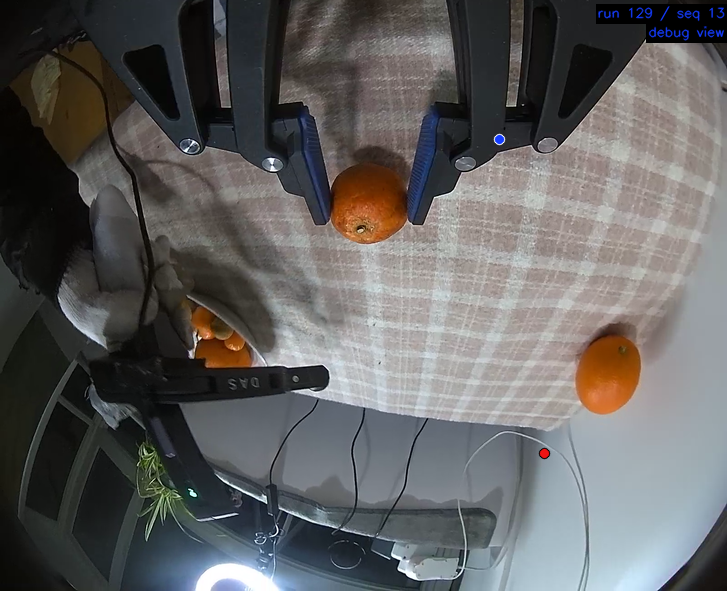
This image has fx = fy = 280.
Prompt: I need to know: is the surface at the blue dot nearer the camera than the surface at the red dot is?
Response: yes

